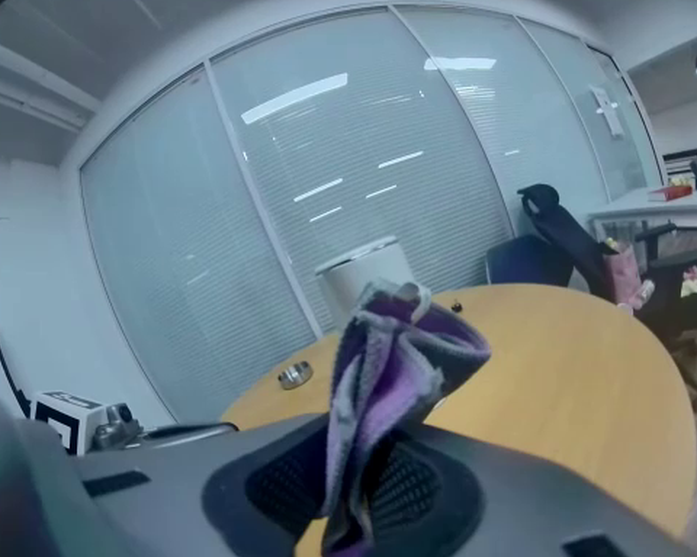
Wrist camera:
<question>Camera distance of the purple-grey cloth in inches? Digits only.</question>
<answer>2.6</answer>
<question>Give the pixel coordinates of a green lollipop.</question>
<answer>green lollipop not visible</answer>
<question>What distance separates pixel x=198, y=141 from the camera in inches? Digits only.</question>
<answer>34.8</answer>
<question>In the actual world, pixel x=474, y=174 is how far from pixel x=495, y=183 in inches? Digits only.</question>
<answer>5.2</answer>
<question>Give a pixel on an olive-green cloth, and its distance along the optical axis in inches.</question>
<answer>no olive-green cloth in this image</answer>
